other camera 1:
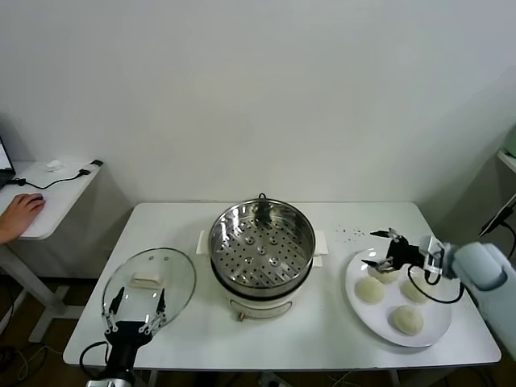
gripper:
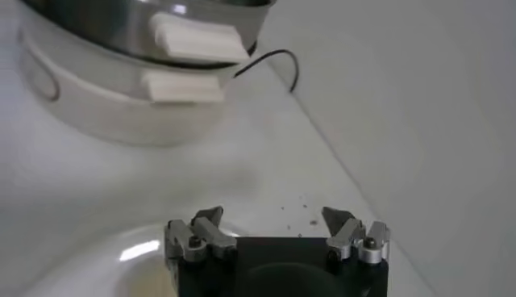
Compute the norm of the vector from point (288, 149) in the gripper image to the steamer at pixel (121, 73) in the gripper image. 30.8 cm
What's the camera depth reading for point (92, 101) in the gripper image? 29.4 cm
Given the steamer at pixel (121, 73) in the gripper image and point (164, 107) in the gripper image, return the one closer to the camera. the steamer at pixel (121, 73) in the gripper image
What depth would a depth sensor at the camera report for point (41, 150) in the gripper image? 31.2 cm
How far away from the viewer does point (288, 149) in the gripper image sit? 49.3 cm
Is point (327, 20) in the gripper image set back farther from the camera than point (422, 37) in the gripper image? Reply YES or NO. YES
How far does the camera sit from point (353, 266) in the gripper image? 12.1 cm
